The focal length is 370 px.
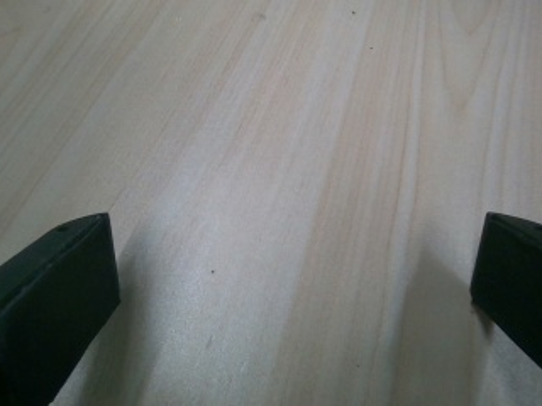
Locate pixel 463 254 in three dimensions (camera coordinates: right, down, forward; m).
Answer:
(0.054, 0.014, 0.104)

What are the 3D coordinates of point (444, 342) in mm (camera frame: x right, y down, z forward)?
(44, 35, 94)

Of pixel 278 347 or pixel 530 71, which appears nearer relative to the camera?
pixel 278 347

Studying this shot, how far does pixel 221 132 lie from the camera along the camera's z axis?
0.394 ft

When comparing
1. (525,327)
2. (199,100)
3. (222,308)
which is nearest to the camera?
(525,327)

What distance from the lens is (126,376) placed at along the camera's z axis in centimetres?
8.7

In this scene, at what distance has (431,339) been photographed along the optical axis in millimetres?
94

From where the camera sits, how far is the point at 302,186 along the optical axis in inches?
4.41

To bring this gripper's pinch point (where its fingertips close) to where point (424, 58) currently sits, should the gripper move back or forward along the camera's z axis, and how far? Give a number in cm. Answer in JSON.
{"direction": "forward", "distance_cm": 2.5}

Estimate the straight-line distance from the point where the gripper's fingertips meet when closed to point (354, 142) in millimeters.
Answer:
35

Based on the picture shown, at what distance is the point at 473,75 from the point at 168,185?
116 mm

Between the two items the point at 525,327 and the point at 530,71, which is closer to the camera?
the point at 525,327

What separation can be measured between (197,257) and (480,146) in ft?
0.32

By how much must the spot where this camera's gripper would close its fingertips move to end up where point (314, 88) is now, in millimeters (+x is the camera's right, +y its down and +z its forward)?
(10, -48, 16)

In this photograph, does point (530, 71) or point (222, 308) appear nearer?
point (222, 308)

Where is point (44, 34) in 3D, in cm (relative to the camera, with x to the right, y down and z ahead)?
(-8.7, -6.5, 13.8)

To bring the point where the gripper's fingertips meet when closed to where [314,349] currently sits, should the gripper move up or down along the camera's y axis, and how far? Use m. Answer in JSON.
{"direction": "down", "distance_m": 0.029}

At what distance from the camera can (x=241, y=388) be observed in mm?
87

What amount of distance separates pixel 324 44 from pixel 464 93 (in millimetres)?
54

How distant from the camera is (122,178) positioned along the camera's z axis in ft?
0.36

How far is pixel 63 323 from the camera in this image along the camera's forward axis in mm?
66

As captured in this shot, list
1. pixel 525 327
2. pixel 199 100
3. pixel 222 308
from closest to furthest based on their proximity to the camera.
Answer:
pixel 525 327
pixel 222 308
pixel 199 100

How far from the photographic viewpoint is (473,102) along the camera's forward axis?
130 mm

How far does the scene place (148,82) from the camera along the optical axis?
0.422ft

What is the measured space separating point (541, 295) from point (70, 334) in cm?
8.8

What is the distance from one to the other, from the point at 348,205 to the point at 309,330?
1.50 inches

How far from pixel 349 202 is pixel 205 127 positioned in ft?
0.17
